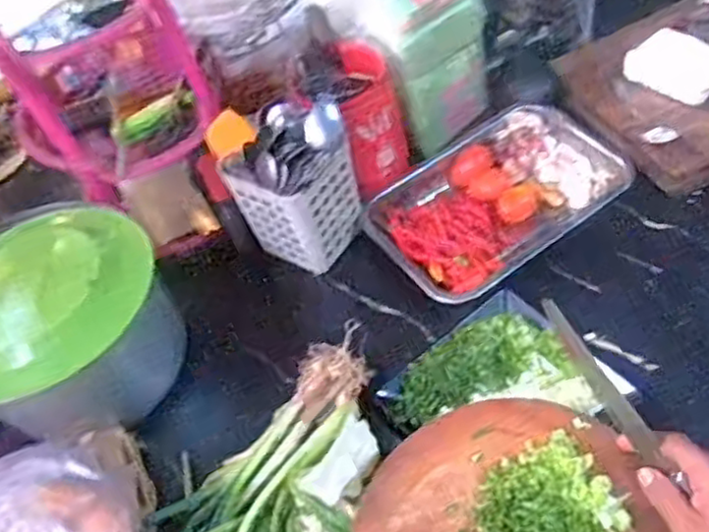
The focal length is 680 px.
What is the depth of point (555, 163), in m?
0.802
